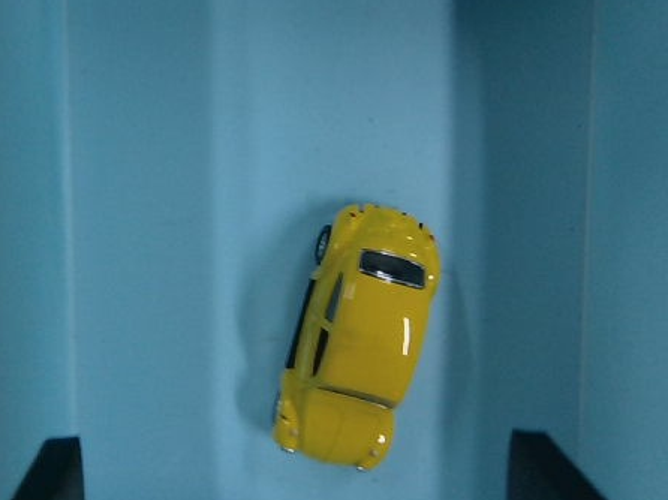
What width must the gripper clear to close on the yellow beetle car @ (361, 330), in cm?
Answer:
Something like 4.8 centimeters.
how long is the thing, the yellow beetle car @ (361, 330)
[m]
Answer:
I'd guess 0.102 meters.
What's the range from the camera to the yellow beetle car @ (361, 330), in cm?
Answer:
Roughly 25.5 centimeters from the viewpoint.
